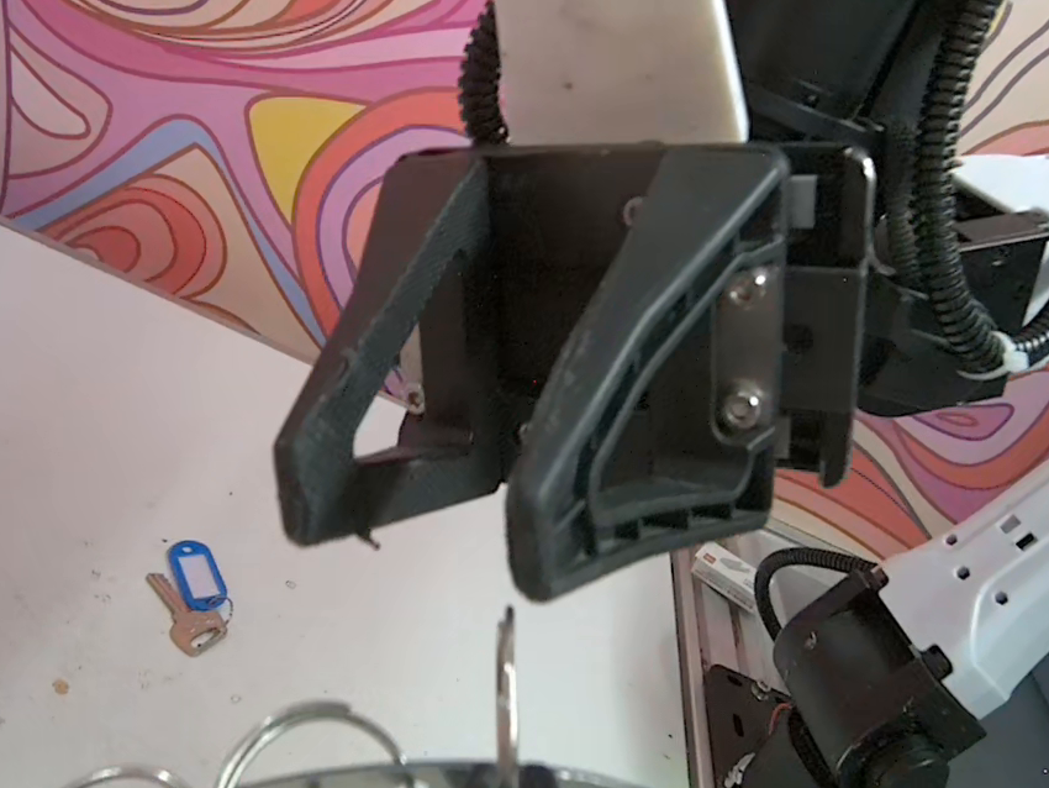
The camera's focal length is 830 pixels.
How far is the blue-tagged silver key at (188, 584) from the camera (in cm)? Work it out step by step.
Actual span ≈ 6.1 cm
Edge pixels: (171, 544), (213, 644)
Span in pixels = sqrt((213 - 171)^2 + (644 - 544)^2) = 108 px
Depth = focal length * actual span / span in pixels = 830 * 6.1 / 108 = 46.9 cm
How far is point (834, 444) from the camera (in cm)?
17.1
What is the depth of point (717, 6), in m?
0.15
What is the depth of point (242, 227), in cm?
70.4
